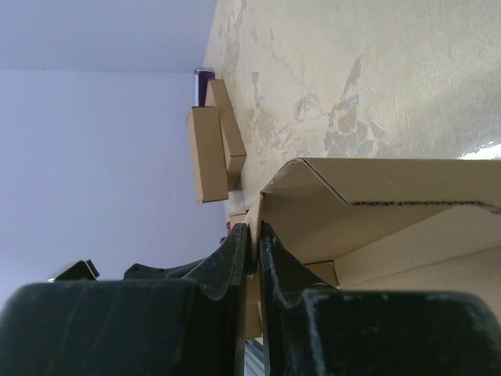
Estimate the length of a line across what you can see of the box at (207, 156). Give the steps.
True size ≈ 17.7 cm
Edge pixels: (201, 107), (213, 200)
Size in pixels = √((213 - 201)² + (200 - 107)²) = 94 px
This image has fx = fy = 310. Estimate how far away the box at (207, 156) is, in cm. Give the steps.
Depth = focal length · true size / size in pixels = 310 · 17.7 / 94 = 58.4 cm
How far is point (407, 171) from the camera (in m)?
0.116
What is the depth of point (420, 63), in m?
0.200
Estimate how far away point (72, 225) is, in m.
0.700
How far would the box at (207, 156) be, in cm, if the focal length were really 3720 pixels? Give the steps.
Depth = focal length · true size / size in pixels = 3720 · 17.7 / 94 = 700.5 cm
